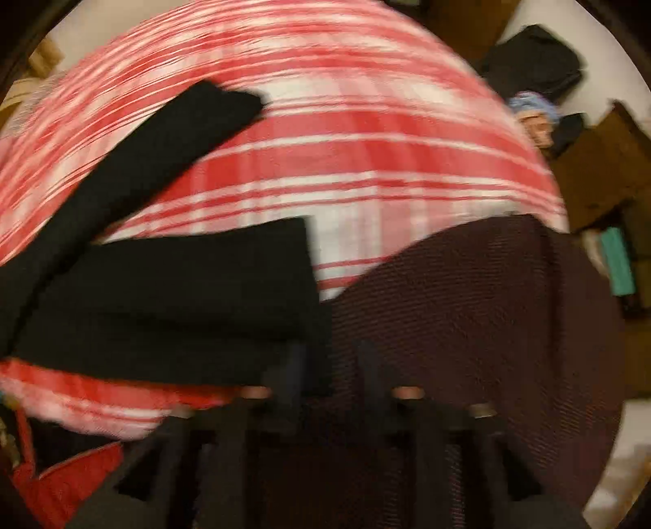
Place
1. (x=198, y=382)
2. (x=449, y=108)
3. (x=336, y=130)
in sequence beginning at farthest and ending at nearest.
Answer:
(x=449, y=108), (x=336, y=130), (x=198, y=382)

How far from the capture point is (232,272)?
15.2 cm

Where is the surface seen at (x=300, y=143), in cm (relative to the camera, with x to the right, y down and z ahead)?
(-2.3, -11.3, 18.6)

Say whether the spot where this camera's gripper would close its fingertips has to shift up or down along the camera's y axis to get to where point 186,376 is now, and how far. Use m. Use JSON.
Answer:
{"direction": "down", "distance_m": 0.024}

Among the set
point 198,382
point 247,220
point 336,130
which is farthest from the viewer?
point 336,130

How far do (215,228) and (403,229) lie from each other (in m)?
0.14

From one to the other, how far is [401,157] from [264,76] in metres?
0.19

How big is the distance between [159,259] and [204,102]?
0.547 ft

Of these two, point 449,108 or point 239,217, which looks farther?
point 449,108

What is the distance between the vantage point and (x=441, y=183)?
18.7cm

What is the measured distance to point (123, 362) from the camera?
12.5 cm

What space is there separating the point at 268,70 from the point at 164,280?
26.1 centimetres

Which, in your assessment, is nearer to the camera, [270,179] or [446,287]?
[446,287]

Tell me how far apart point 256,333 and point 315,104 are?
0.21 metres

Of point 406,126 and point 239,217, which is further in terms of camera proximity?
point 406,126

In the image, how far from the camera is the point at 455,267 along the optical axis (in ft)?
0.51

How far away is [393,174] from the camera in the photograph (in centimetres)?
18.5

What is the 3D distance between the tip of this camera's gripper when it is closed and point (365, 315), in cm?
3.1

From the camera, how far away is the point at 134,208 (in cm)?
16.0

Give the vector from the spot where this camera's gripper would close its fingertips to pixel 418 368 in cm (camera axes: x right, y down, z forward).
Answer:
(5.2, 1.6, 0.6)

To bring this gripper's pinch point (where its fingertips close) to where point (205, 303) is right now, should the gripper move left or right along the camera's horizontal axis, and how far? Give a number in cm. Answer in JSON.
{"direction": "left", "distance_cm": 7.8}

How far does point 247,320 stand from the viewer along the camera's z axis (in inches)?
5.63

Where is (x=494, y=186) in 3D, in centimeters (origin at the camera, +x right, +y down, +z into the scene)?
(16.3, -9.2, 19.4)

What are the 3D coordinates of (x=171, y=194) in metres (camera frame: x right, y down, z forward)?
(-0.128, -0.071, 0.168)

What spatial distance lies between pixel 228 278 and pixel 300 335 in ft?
0.19

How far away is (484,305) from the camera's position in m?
0.15

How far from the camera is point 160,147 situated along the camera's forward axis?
16.4 centimetres
